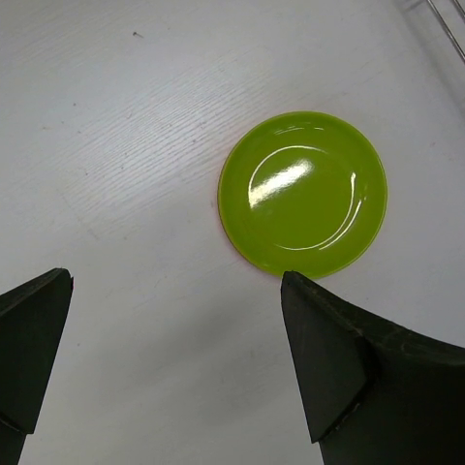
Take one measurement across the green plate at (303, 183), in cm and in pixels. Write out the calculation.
Actual size ~ 15.4 cm
Edges: (219, 187), (385, 201)
Size in the image = sqrt((385 - 219)**2 + (201 - 187)**2) = 167 px
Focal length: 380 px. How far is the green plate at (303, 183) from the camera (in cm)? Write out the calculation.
Distance from the camera = focal length * actual size / size in the image = 380 * 15.4 / 167 = 35.0 cm
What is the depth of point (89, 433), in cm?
38.4
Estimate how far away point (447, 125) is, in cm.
35.6
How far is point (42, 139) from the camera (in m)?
0.367
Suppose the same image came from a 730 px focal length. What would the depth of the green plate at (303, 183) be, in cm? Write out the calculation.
Distance from the camera = focal length * actual size / size in the image = 730 * 15.4 / 167 = 67.3 cm
